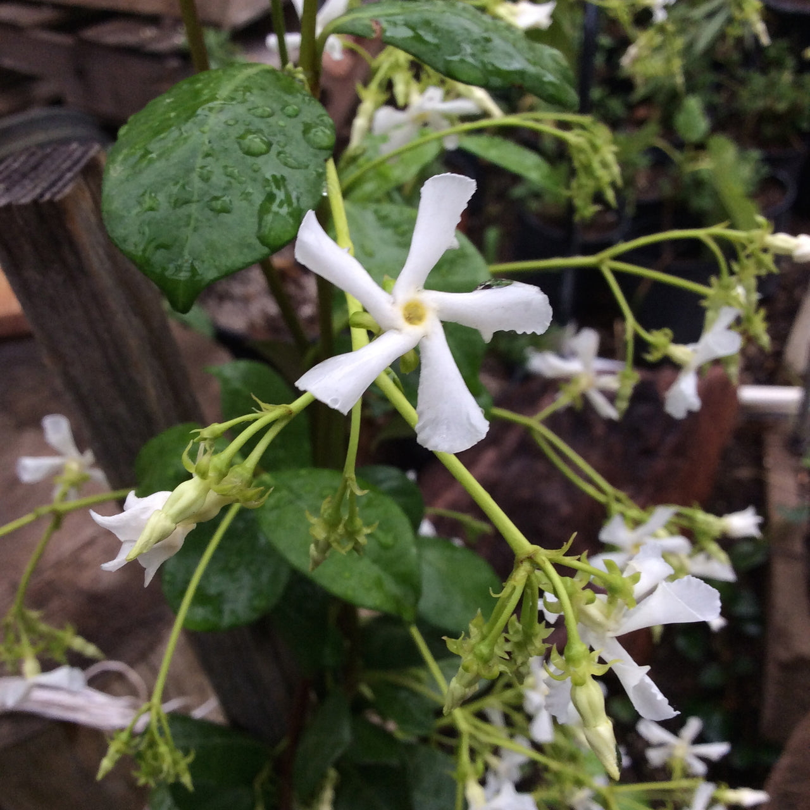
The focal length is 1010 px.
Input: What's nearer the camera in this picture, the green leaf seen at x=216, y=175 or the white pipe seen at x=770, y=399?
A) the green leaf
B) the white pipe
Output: A
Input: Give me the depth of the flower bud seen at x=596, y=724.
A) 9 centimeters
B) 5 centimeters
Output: A
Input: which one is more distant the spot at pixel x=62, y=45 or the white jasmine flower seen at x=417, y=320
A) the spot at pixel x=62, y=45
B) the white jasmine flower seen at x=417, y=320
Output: A
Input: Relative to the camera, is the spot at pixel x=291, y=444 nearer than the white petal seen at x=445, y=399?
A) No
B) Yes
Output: A
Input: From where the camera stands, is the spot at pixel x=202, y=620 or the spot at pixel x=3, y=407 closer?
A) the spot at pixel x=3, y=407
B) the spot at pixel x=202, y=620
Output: B
